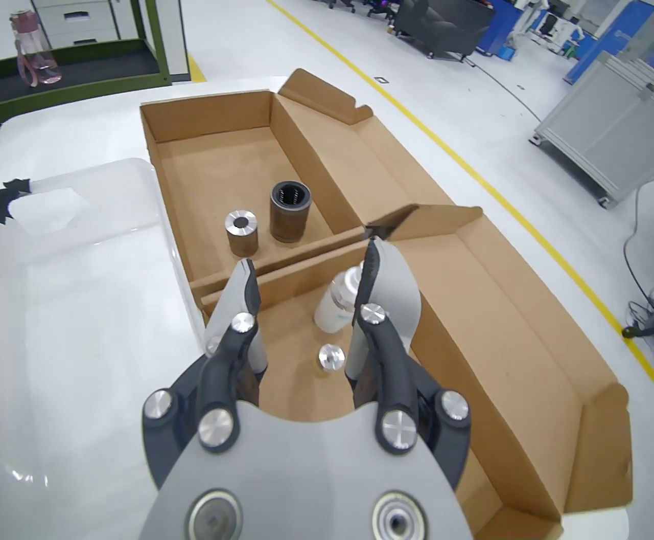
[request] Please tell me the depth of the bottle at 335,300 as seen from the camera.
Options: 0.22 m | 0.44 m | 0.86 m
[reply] 0.22 m
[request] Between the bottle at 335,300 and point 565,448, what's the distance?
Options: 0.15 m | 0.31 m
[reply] 0.31 m
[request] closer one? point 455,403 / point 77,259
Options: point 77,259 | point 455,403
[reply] point 455,403
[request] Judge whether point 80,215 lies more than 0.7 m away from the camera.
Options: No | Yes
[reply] No
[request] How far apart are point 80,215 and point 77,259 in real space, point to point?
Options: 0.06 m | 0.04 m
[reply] 0.06 m
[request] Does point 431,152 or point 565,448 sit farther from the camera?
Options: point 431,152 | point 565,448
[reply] point 431,152
